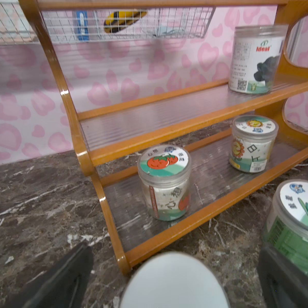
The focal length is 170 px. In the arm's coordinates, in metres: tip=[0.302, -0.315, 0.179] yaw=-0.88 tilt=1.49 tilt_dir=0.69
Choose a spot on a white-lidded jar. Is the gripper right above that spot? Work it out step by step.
White-lidded jar: at (174, 280)
Going straight down, the gripper lands at: (177, 304)
Offset right in the picture: about -0.003 m
Offset up in the picture: about 0.015 m
Picture right, in the arm's axes = (cos(yaw), sin(yaw)) = (cos(-0.88), sin(-0.88)) = (0.637, -0.771)
Picture up, in the arm's axes = (-sin(yaw), cos(yaw)) = (0.771, 0.637)
Move = offset right * picture right + offset up * picture up = -0.003 * (0.637, -0.771) + 0.015 * (0.771, 0.637) = (0.010, 0.012) m
Goal = tip + move = (0.302, -0.315) + (0.010, 0.012) = (0.312, -0.303) m
Distance to move = sqrt(0.010^2 + 0.012^2) = 0.016 m
Lined up (within 0.02 m)? 0.016 < 0.02, so yes
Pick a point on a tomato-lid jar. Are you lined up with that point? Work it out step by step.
Tomato-lid jar: at (164, 183)
Going straight down, the gripper lands at: (177, 304)
Offset right in the picture: about -0.015 m
Offset up in the picture: about 0.126 m
Picture right, in the arm's axes = (cos(yaw), sin(yaw)) = (cos(-0.88), sin(-0.88)) = (0.637, -0.771)
Picture up, in the arm's axes = (-sin(yaw), cos(yaw)) = (0.771, 0.637)
Move = offset right * picture right + offset up * picture up = -0.015 * (0.637, -0.771) + 0.126 * (0.771, 0.637) = (0.088, 0.092) m
Goal = tip + move = (0.302, -0.315) + (0.088, 0.092) = (0.390, -0.223) m
Distance to move = sqrt(0.088^2 + 0.092^2) = 0.127 m
Lined up (within 0.02 m)? 0.127 >= 0.02, so no
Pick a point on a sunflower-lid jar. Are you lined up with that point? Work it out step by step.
Sunflower-lid jar: at (252, 144)
Going straight down, the gripper lands at: (177, 304)
Offset right in the picture: about 0.149 m
Offset up in the picture: about 0.234 m
Picture right, in the arm's axes = (cos(yaw), sin(yaw)) = (cos(-0.88), sin(-0.88)) = (0.637, -0.771)
Picture up, in the arm's axes = (-sin(yaw), cos(yaw)) = (0.771, 0.637)
Move = offset right * picture right + offset up * picture up = 0.149 * (0.637, -0.771) + 0.234 * (0.771, 0.637) = (0.275, 0.034) m
Goal = tip + move = (0.302, -0.315) + (0.275, 0.034) = (0.577, -0.281) m
Distance to move = sqrt(0.275^2 + 0.034^2) = 0.277 m
Lined up (within 0.02 m)? 0.277 >= 0.02, so no
